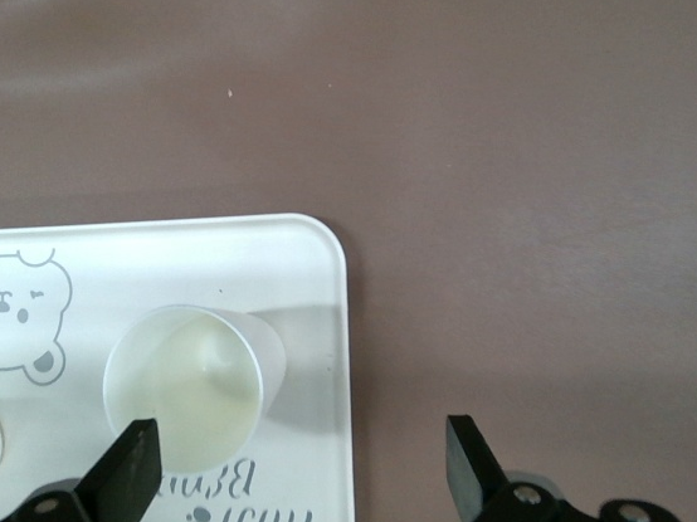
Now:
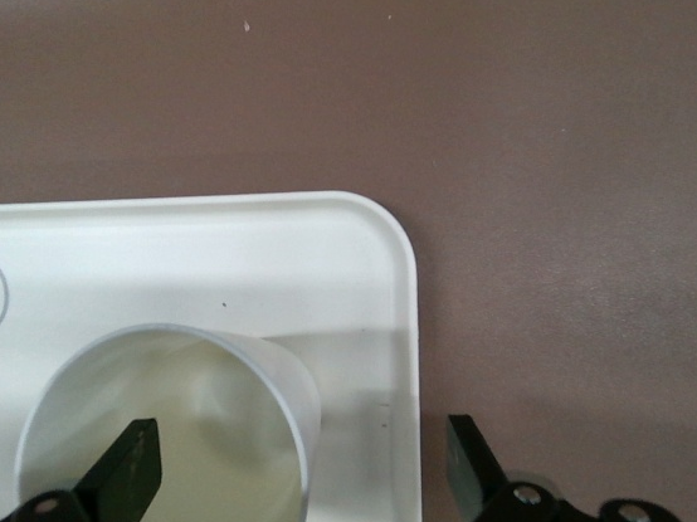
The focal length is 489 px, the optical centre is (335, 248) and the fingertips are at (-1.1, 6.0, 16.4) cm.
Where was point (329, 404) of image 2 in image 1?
[292, 354]
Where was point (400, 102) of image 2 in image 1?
[337, 148]
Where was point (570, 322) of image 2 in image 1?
[453, 298]
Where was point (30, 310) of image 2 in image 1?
[88, 297]
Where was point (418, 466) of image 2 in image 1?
[348, 394]
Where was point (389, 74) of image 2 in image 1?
[329, 128]
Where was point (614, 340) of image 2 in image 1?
[482, 309]
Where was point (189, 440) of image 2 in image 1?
[200, 381]
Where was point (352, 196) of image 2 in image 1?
[303, 217]
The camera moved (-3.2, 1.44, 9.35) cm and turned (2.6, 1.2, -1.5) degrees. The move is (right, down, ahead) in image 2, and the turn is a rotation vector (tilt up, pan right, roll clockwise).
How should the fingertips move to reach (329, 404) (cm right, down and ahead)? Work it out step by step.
Same point in image 1: (292, 354)
Lens distortion: small
Without the rotation = (292, 354) rotated by (-2.6, -1.2, 1.5) degrees = (278, 376)
Shift in x = 278 - 329 = -51 px
Pixels from centre = 278 - 335 = -57 px
Depth = (focal length * move right - pixels from centre * move ahead) / shift = (489 * (-3.2) - (-57) * 9.35) / (-51) = (-1564.8 - (-532.95)) / (-51) = -1031.85 / (-51) = 20.2 cm
Right of the camera = (x - centre x) * depth / focal length = (329 - 335) * 20.2 / 489 = -0.2 cm
Down from the camera = (y - centre y) * depth / focal length = (404 - 248) * 20.2 / 489 = 6.4 cm
From the fingertips = (right, down, depth) - fingertips = (-0.2, 6.4, 20.2) - (-1.1, 6.0, 16.4) = (0.9, 0.4, 3.8) cm
Is that point where the fingertips would close? no
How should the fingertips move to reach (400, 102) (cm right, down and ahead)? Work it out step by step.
Same point in image 1: (337, 148)
Lens distortion: small
Without the rotation = (337, 148) rotated by (-2.6, -1.2, 1.5) degrees = (329, 171)
Shift in x = 329 - 400 = -71 px
Pixels from centre = 329 - 335 = -6 px
Depth = (focal length * move right - pixels from centre * move ahead) / shift = (489 * (-3.2) - (-6) * 9.35) / (-71) = (-1564.8 - (-56.1)) / (-71) = -1508.7 / (-71) = 21.2 cm
Right of the camera = (x - centre x) * depth / focal length = (400 - 335) * 21.2 / 489 = 2.8 cm
Down from the camera = (y - centre y) * depth / focal length = (102 - 248) * 21.2 / 489 = -6.3 cm
From the fingertips = (right, down, depth) - fingertips = (2.8, -6.3, 21.2) - (-1.1, 6.0, 16.4) = (3.9, -12.3, 4.8) cm
Is that point where the fingertips would close? no
